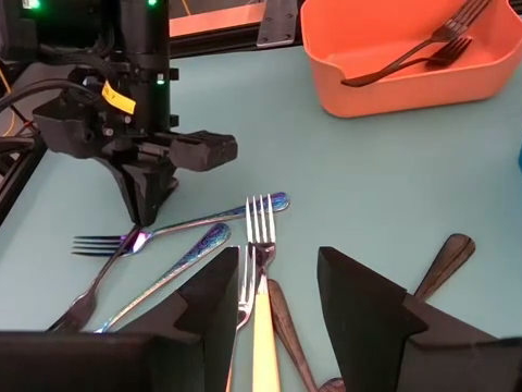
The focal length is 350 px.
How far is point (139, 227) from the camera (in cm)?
34.4
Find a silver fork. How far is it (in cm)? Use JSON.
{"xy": [90, 245], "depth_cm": 34.8}
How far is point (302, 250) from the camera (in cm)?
29.3
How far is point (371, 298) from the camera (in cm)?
7.1
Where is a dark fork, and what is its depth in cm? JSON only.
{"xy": [457, 23], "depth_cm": 37.9}
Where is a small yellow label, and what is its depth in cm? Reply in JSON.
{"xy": [119, 101], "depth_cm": 25.1}
